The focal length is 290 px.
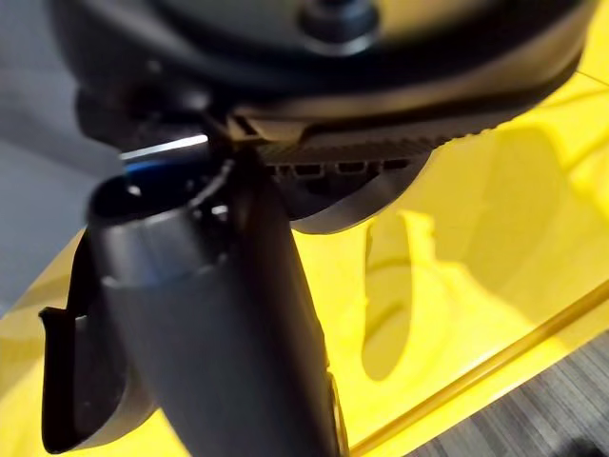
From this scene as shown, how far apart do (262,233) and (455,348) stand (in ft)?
0.48

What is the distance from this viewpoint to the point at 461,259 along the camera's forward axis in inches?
6.55

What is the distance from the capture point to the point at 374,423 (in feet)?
0.54

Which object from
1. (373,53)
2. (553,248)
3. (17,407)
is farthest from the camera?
(17,407)

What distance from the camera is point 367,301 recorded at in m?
0.19

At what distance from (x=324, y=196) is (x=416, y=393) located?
4.77 inches

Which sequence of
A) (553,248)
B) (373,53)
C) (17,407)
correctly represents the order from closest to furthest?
1. (373,53)
2. (553,248)
3. (17,407)

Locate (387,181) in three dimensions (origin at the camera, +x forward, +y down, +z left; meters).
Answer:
(0.164, -0.030, -0.044)

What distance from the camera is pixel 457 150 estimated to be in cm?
18.6

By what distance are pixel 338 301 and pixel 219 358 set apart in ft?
0.51

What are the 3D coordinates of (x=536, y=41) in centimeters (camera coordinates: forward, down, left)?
(4.2, -2.9, -3.3)

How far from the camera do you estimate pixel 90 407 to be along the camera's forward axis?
0.907 ft

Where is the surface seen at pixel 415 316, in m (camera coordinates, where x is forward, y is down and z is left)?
(0.170, 0.049, -0.061)

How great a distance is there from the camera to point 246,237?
0.159ft

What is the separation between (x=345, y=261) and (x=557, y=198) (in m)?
0.12

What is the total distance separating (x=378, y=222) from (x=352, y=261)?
0.03 m

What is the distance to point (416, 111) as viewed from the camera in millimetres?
49

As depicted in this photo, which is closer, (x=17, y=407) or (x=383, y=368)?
(x=383, y=368)

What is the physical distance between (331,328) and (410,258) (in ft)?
0.23

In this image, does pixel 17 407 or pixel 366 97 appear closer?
pixel 366 97

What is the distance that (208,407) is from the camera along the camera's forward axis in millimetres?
50

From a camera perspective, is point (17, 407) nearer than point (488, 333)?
No

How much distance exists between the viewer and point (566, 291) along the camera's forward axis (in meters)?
0.14
